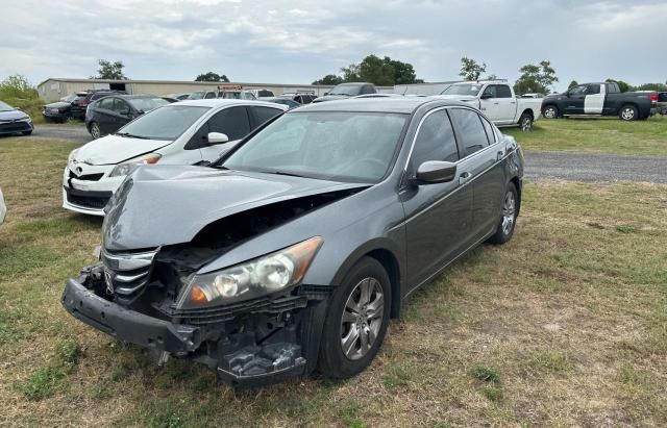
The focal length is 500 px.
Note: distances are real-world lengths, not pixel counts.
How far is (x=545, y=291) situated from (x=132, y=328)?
3.32m

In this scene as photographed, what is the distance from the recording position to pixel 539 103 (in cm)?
1852

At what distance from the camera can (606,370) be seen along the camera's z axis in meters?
3.07

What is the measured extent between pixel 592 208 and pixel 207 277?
6.15m

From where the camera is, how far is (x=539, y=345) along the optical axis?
133 inches

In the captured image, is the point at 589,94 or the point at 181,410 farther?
the point at 589,94

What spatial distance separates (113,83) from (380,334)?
49.7 metres

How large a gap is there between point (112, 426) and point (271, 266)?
120 centimetres

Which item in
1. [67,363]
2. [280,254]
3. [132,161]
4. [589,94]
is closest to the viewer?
[280,254]

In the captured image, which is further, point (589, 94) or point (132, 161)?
point (589, 94)

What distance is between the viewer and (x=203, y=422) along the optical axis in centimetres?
258

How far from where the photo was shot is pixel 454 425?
102 inches

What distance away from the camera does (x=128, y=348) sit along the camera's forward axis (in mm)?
3109

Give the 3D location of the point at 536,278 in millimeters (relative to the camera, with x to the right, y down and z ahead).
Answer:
(1831, 584, 4516)

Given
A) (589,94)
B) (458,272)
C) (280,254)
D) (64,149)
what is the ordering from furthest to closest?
(589,94) → (64,149) → (458,272) → (280,254)

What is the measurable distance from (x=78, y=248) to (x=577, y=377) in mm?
4784

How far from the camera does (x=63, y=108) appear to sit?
2506 centimetres

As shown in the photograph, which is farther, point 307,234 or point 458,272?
point 458,272

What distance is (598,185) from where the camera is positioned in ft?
27.9

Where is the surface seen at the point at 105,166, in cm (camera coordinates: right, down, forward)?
(-275, -58, 603)

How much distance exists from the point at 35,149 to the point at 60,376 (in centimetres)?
1271

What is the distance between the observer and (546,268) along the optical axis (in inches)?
188

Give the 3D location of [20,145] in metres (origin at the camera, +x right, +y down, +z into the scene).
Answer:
(-9.28, -2.04, 14.81)
